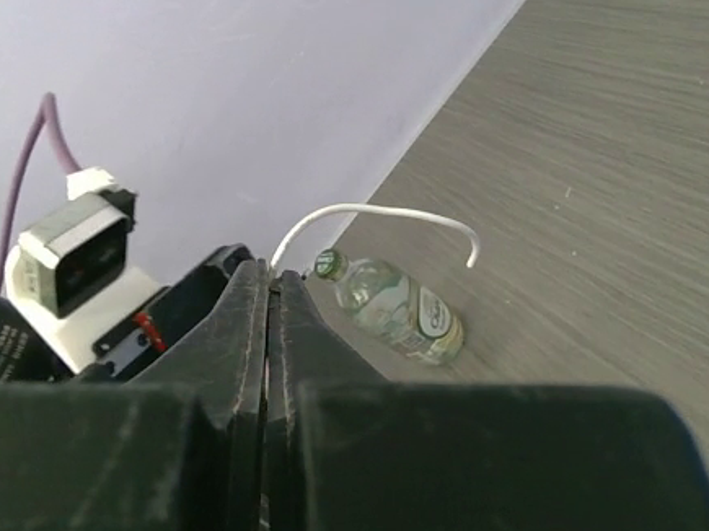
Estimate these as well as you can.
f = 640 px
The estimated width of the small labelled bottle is 6.0 cm.
